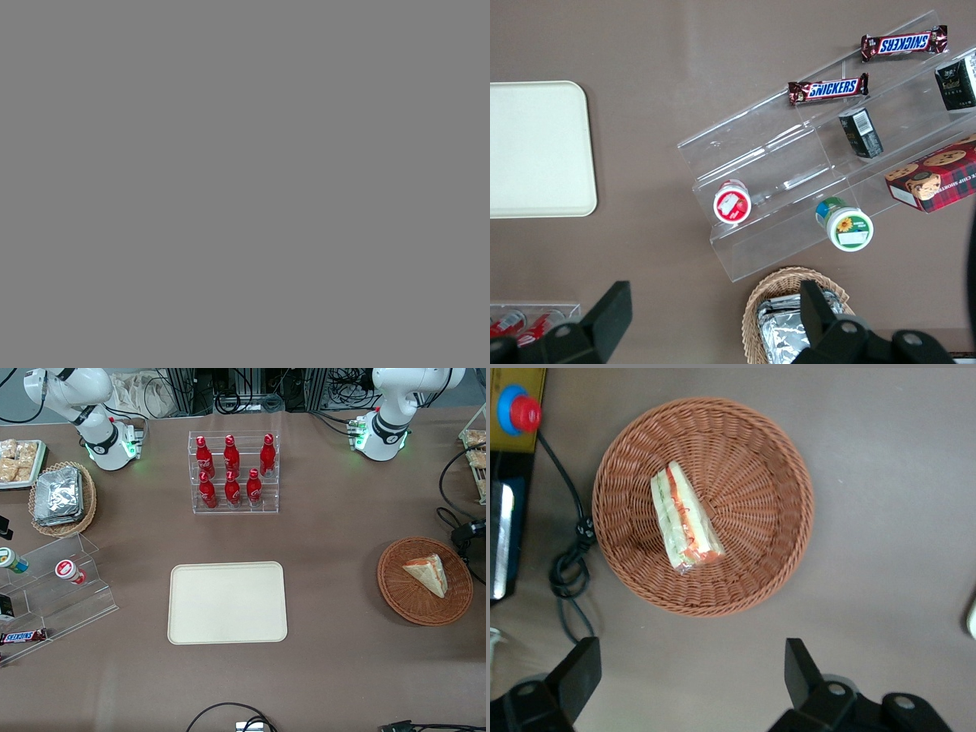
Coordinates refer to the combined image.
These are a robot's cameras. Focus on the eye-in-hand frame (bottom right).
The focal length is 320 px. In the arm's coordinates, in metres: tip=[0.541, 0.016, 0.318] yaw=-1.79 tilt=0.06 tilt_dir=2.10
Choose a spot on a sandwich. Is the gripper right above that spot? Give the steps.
Sandwich: pixel (682, 525)
Going straight down, the gripper lands at: (715, 547)
Gap right in the image ≈ -0.039 m
Gap up in the image ≈ 0.027 m
Image right, in the arm's axes = (cos(yaw), sin(yaw)) = (cos(-1.79), sin(-1.79)) = (-0.217, -0.976)
Image up, in the arm's axes = (-sin(yaw), cos(yaw)) = (0.976, -0.217)
Move = gap right · image right + gap up · image up = -0.039 · (-0.217, -0.976) + 0.027 · (0.976, -0.217) = (0.035, 0.032) m
Goal = tip + move = (0.541, 0.016) + (0.035, 0.032) = (0.576, 0.048) m
Distance to move = √(0.035² + 0.032²) = 0.047 m
Lined up (within 0.02 m)? 0.047 ≥ 0.02, so no
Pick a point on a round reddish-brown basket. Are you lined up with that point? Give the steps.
Round reddish-brown basket: pixel (773, 464)
Going straight down, the gripper lands at: (715, 547)
Gap right in the image ≈ 0.077 m
Gap up in the image ≈ 0.099 m
Image right, in the arm's axes = (cos(yaw), sin(yaw)) = (cos(-1.79), sin(-1.79)) = (-0.217, -0.976)
Image up, in the arm's axes = (-sin(yaw), cos(yaw)) = (0.976, -0.217)
Move = gap right · image right + gap up · image up = 0.077 · (-0.217, -0.976) + 0.099 · (0.976, -0.217) = (0.080, -0.097) m
Goal = tip + move = (0.541, 0.016) + (0.080, -0.097) = (0.621, -0.081) m
Distance to move = √(0.080² + (-0.097)²) = 0.126 m
Lined up (within 0.02 m)? 0.126 ≥ 0.02, so no
